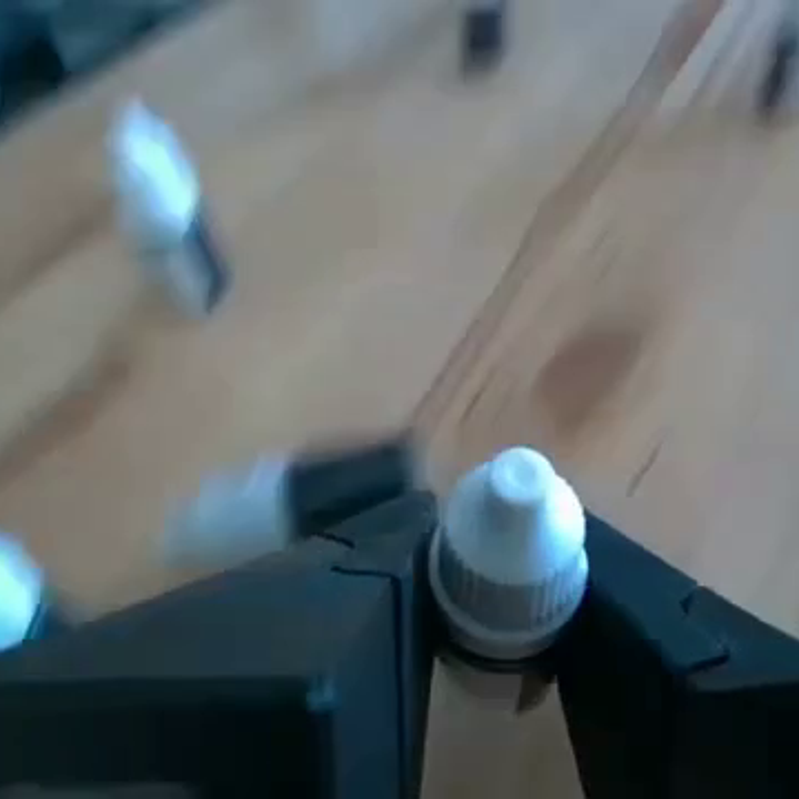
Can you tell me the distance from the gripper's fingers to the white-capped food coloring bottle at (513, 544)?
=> 0.032 m
